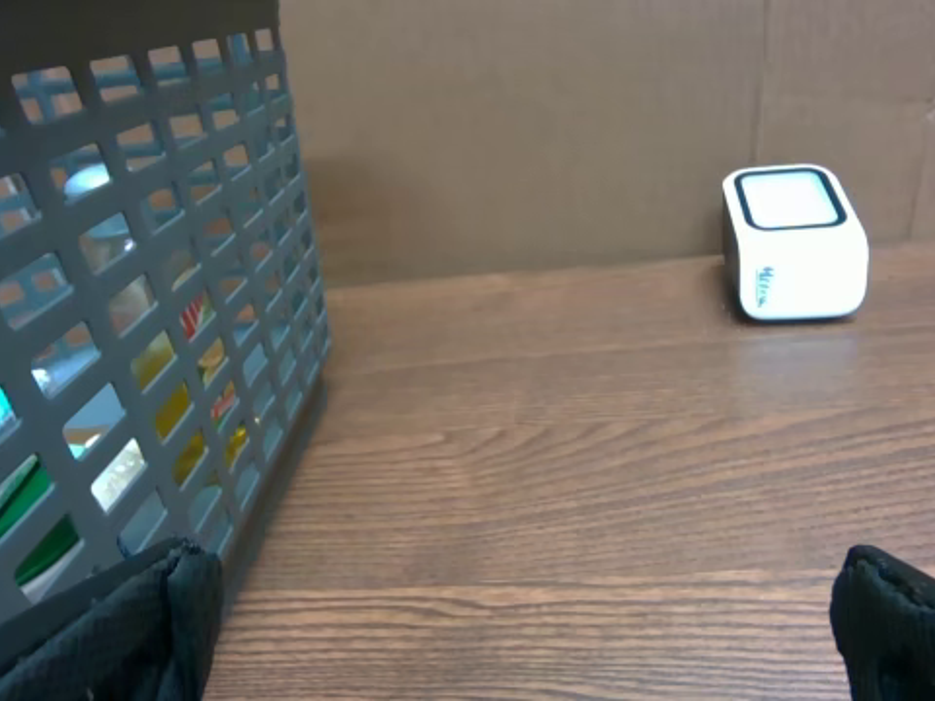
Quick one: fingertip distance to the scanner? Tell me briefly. roughly 16.9 in
